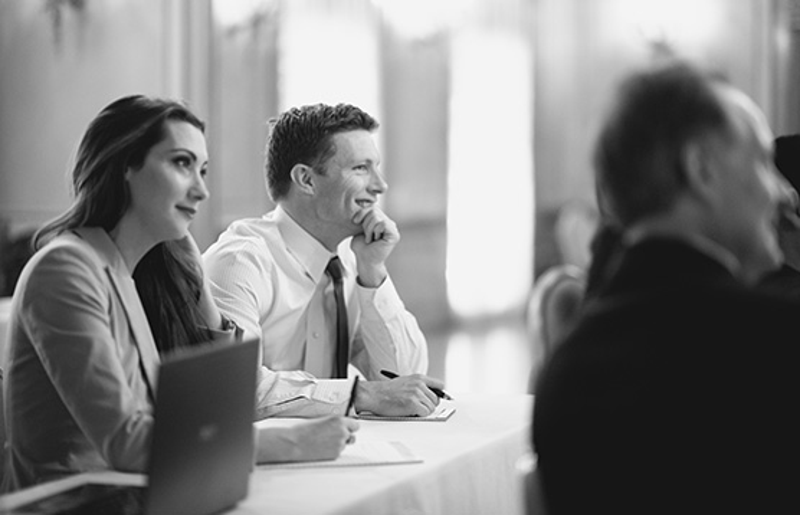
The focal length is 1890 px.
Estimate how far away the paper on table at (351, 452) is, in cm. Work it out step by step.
Edge pixels: (263, 465), (422, 460)
True size ≈ 23.0 cm
Size in pixels = √((422 - 263)² + (465 - 460)²) = 159 px
Depth = focal length × true size / size in pixels = 1890 × 23.0 / 159 = 273.4 cm
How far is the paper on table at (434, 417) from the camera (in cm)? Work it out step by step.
Edge pixels: (357, 413), (455, 413)
True size ≈ 16.0 cm
Size in pixels = 455 - 357 = 98 px
Depth = focal length × true size / size in pixels = 1890 × 16.0 / 98 = 308.6 cm
